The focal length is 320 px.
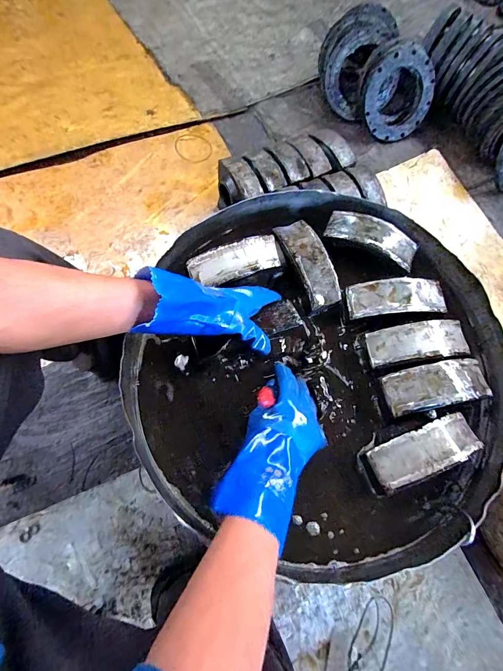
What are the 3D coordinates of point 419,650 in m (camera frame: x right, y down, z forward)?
(0.355, 0.663, 0.684)

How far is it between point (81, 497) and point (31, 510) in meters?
0.105

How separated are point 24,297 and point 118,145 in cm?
98.4

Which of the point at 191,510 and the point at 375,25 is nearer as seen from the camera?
the point at 191,510

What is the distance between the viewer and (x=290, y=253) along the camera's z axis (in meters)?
0.528

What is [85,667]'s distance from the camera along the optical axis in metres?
0.299

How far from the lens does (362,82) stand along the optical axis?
3.480 ft

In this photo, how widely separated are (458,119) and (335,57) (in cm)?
46.0

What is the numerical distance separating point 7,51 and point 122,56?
1.337 ft

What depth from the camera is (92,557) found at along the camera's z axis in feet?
2.245

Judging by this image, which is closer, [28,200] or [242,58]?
[28,200]

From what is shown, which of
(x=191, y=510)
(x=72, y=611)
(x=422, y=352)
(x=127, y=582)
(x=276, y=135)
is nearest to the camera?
(x=72, y=611)

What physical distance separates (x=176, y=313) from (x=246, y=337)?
0.393 ft

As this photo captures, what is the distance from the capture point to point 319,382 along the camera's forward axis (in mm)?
524

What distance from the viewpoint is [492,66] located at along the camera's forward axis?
1010mm

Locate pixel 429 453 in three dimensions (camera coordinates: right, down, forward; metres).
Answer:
(0.237, 0.157, 0.431)

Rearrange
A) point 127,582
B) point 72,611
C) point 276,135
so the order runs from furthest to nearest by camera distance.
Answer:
point 276,135 → point 127,582 → point 72,611

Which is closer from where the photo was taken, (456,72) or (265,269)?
(265,269)

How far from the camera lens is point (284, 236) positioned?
21.53 inches

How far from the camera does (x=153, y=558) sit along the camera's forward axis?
69.1cm

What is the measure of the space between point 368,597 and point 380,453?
1.680 ft

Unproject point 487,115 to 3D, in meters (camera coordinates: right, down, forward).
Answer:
(0.753, -0.699, 1.033)

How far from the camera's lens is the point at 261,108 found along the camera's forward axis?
1.163 meters
